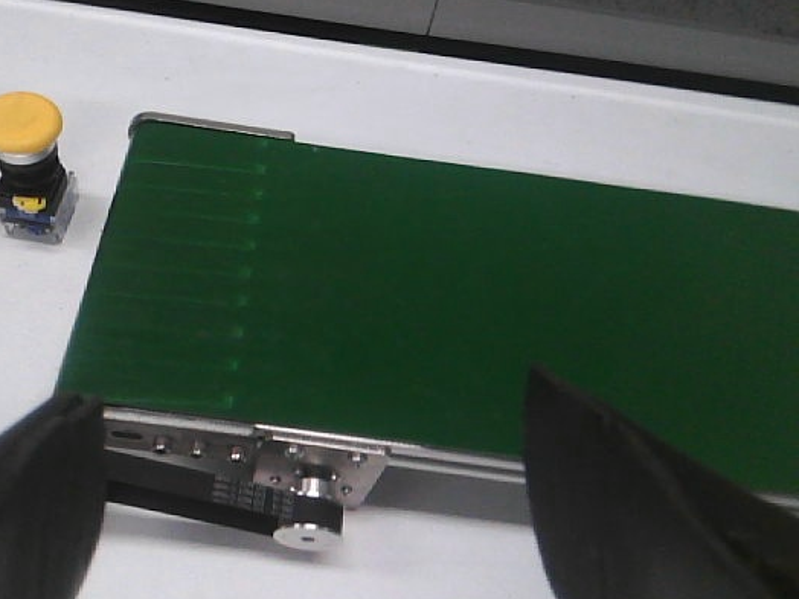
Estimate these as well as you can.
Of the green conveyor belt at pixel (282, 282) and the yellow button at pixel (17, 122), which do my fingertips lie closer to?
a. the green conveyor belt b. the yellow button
a
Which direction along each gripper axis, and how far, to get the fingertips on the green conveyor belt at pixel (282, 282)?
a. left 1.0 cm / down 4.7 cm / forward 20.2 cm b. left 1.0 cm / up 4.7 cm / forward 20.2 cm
a
